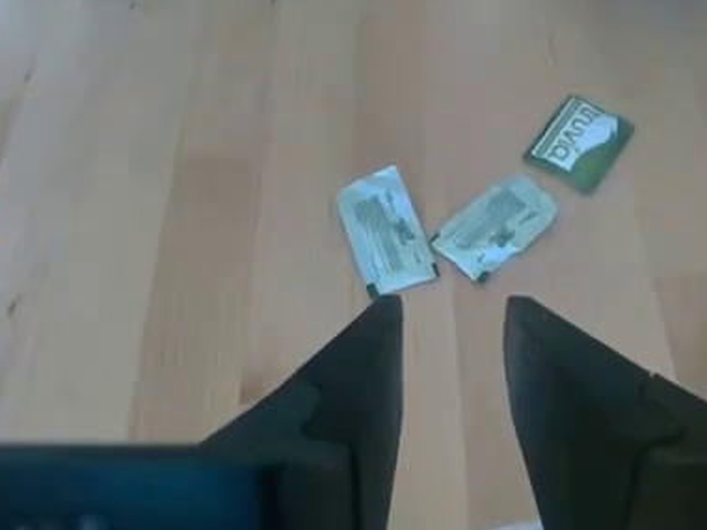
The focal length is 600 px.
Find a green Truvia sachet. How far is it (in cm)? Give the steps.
Location: (579, 144)
Endpoints: (550, 123), (610, 163)
Size in the image = √((610 − 550)² + (163 − 123)²) = 72 px
True size ≈ 3.8 cm
Depth = focal length × true size / size in the image = 600 × 3.8 / 72 = 31.7 cm
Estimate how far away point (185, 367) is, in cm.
26.4
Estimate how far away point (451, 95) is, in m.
0.332
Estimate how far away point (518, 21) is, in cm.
35.8
